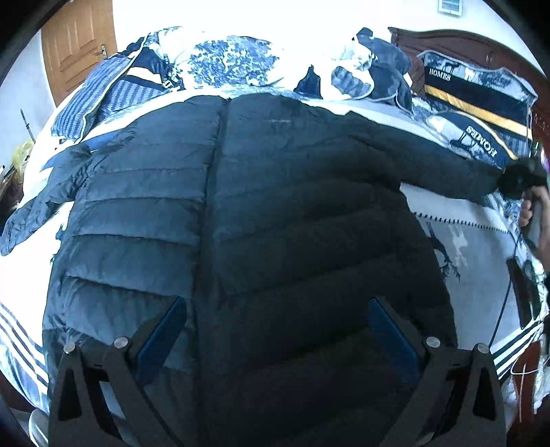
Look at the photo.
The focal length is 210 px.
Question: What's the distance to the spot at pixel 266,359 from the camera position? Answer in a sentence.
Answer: The spot at pixel 266,359 lies at roughly 13.3 centimetres from the camera.

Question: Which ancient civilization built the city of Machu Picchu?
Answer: Machu Picchu was built by the Inca civilization.

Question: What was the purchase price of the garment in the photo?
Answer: The purchase price cannot be determined from the photo.

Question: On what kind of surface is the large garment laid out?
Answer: The garment is laid out on a bed.

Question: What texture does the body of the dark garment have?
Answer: It has a quilted texture with padded horizontal sections separated by stitched seams.

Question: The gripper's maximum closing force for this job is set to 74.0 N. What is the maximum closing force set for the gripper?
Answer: 74.0 N

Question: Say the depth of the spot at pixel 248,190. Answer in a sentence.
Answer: Judging by eye, the spot at pixel 248,190 is 23.1 centimetres from the camera.

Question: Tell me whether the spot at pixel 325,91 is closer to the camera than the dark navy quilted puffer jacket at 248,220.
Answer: No.

